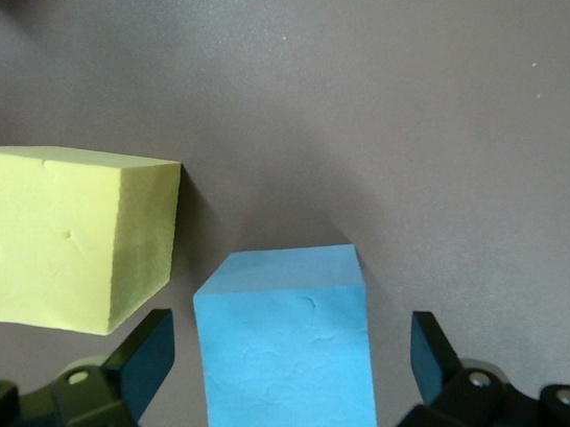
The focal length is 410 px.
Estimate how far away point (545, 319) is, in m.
0.201
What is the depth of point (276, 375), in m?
0.144
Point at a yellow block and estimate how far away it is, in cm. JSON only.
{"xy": [78, 222], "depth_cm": 13.9}
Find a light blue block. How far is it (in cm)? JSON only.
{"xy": [283, 314], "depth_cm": 14.2}
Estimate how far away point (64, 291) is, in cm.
14.2
